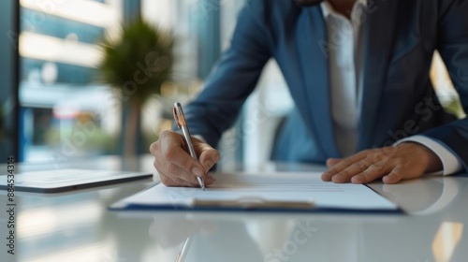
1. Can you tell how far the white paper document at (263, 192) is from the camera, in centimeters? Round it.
54 centimeters
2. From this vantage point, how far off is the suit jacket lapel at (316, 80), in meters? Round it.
0.87 meters
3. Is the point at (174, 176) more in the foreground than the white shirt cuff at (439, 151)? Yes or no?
yes
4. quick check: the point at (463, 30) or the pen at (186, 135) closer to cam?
the pen at (186, 135)
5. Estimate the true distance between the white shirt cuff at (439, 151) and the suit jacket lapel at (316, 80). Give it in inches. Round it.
9 inches
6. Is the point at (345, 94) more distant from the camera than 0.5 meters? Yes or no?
yes
